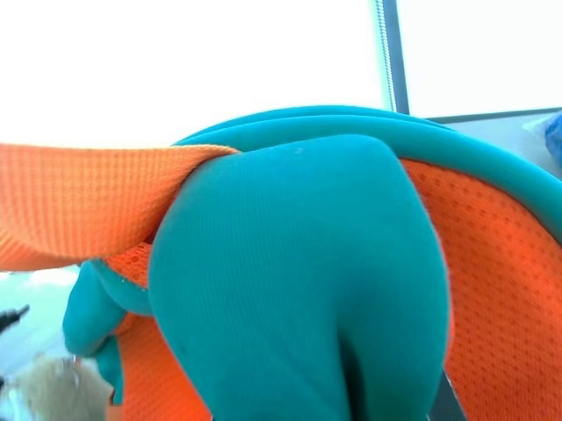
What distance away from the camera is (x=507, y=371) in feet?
0.29

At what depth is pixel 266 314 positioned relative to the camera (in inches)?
2.30

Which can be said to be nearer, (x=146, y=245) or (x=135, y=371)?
(x=146, y=245)

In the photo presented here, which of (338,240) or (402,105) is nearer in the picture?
(338,240)

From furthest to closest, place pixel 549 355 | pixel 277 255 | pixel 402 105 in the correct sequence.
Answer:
pixel 402 105 > pixel 549 355 > pixel 277 255

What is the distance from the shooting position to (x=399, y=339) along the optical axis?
58 millimetres

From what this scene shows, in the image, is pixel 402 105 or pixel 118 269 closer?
pixel 118 269

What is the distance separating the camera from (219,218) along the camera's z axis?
63 mm

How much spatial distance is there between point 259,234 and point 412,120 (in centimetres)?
5.7

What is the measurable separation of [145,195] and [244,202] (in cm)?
1.9

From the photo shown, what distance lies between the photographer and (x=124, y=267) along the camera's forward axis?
7.3 cm

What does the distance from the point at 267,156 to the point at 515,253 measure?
0.06 m

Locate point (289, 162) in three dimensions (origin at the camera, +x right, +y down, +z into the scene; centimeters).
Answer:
(0.3, -0.9, 6.8)

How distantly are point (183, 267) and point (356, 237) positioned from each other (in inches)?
1.23

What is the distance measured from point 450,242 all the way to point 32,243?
0.289ft

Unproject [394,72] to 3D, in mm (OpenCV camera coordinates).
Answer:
(258, -299, 748)

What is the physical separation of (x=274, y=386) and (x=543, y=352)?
7.2 cm

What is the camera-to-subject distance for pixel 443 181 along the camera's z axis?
7.8cm

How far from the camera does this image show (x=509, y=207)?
0.08 m

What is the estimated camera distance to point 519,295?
8.2 cm

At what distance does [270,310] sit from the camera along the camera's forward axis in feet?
0.19

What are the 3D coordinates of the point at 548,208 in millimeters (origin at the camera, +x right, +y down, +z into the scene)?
(60, 0, 75)

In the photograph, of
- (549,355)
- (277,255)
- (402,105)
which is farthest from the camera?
(402,105)
